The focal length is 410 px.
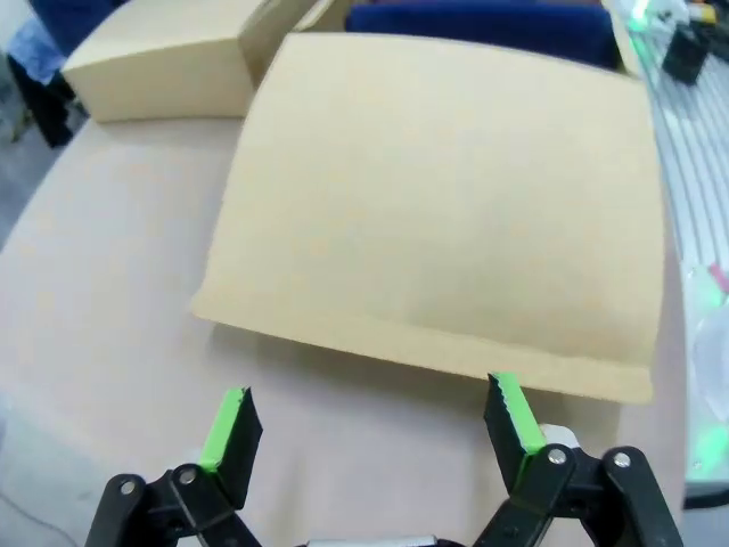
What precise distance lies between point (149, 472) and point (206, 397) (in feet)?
0.199

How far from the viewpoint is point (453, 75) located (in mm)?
214

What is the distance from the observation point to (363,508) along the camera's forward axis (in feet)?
0.605

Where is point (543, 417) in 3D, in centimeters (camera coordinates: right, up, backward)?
(9.4, -7.2, -19.4)

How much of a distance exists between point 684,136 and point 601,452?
547 mm

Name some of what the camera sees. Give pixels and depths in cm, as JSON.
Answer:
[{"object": "pouch", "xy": [478, 17], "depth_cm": 23.4}]

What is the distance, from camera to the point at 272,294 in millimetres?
198

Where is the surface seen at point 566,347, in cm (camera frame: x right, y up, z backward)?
(8.7, -2.9, -16.2)

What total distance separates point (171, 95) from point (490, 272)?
12.37 inches

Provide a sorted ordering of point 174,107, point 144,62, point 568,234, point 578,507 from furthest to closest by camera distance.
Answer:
point 174,107
point 144,62
point 568,234
point 578,507

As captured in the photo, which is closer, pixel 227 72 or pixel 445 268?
pixel 445 268

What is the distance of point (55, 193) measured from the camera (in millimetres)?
333

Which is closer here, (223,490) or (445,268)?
(223,490)

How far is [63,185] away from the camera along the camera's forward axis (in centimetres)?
33.6

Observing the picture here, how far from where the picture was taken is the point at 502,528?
0.070m

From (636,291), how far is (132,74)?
407 mm

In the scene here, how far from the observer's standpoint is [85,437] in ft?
0.706

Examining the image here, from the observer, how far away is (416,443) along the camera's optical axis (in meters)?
0.197
